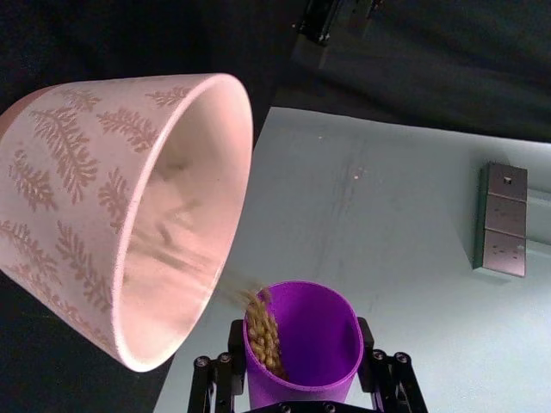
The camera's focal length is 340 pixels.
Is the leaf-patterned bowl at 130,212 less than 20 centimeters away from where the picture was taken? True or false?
true
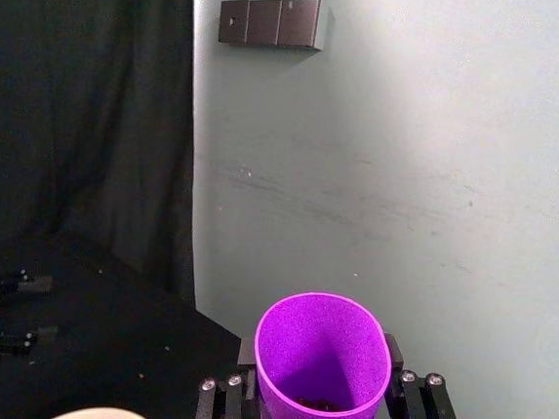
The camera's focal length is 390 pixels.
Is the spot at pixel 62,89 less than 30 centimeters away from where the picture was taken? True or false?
false
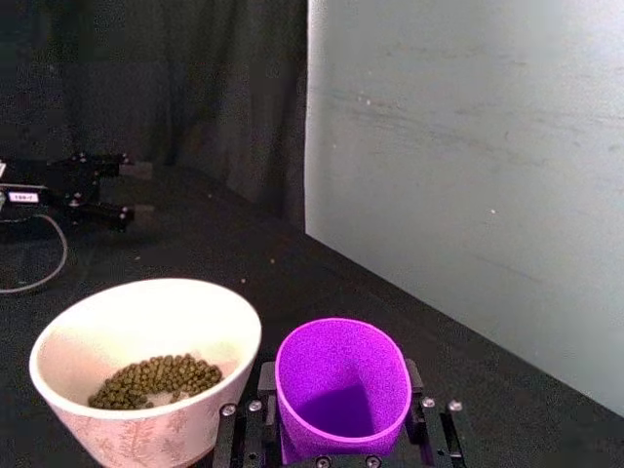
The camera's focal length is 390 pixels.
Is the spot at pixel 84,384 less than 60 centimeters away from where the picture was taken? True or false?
true
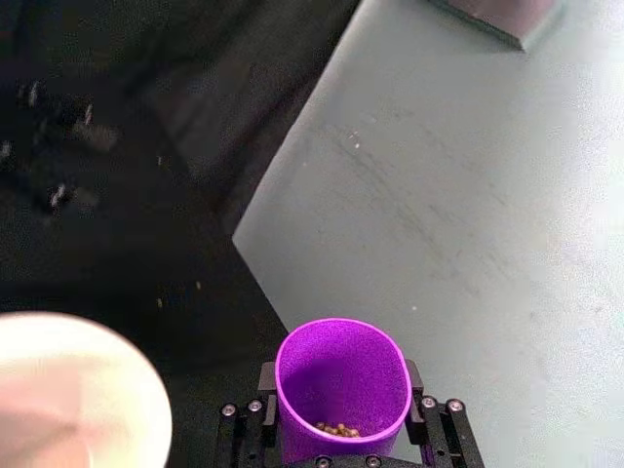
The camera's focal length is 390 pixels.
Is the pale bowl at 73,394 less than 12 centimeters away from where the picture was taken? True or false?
false
